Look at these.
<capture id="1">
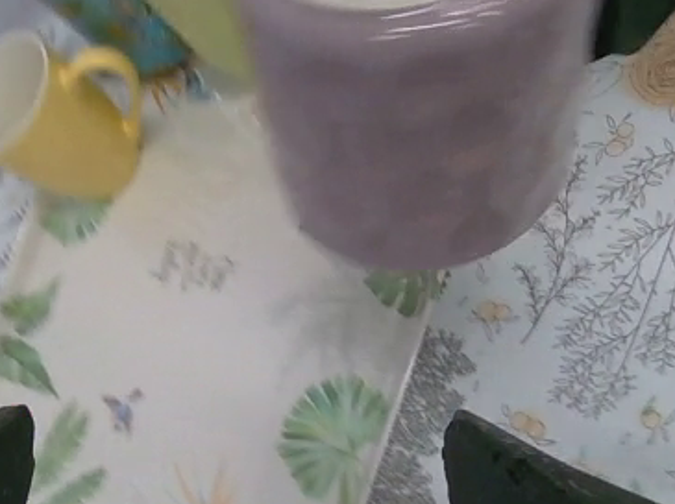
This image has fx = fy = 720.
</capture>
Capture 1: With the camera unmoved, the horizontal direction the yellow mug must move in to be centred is right.
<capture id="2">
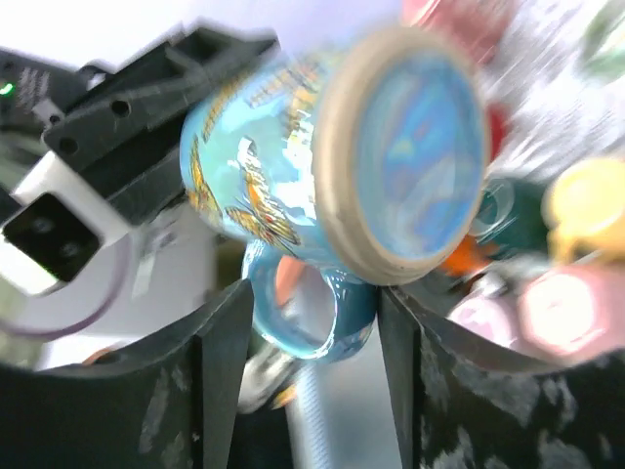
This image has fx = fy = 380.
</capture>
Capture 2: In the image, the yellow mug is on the right.
